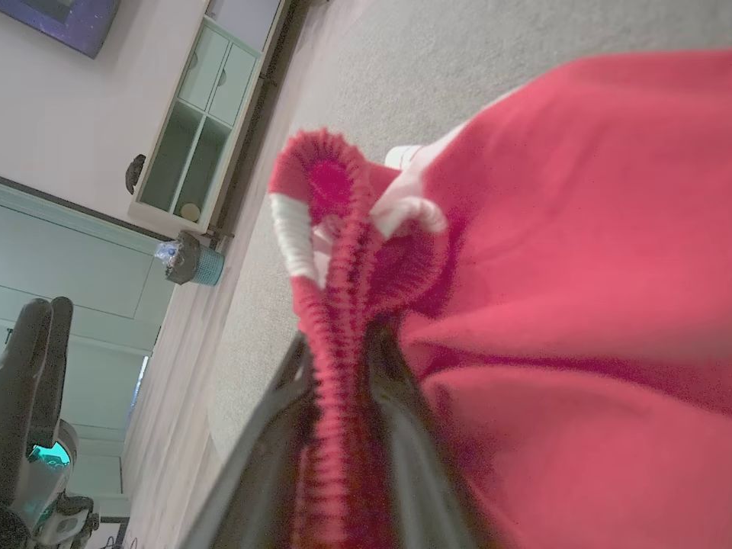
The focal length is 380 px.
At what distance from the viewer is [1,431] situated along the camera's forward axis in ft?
0.411

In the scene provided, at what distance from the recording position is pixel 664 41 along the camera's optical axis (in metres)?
0.108

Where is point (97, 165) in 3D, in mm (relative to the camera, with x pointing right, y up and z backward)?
(-1397, 571, -1886)

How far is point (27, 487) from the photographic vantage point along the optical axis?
0.134m

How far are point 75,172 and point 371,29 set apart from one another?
7.074ft

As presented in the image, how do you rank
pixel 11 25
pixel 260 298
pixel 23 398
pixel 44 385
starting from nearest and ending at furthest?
pixel 23 398 → pixel 44 385 → pixel 260 298 → pixel 11 25

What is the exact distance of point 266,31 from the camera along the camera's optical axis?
201.6 centimetres

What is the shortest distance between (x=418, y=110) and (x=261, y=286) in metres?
0.220

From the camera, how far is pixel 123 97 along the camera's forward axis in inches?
75.42

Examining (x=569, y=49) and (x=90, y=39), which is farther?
(x=90, y=39)

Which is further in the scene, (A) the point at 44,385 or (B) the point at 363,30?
(B) the point at 363,30

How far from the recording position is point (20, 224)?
206.2 centimetres

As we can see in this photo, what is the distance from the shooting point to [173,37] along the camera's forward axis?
1980mm

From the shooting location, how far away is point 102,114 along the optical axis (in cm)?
188.1

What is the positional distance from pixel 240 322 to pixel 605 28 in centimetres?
37.2

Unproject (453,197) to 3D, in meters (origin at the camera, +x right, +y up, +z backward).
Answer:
(0.028, 0.025, -0.127)

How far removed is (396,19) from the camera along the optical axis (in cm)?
29.7

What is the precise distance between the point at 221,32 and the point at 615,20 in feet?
7.418

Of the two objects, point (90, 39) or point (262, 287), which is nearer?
point (262, 287)

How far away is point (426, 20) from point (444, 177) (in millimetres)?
170

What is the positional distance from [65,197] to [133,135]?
474 mm

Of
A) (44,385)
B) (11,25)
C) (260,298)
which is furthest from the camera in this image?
(11,25)

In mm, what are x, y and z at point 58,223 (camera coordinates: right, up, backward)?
(-1873, 315, -2151)
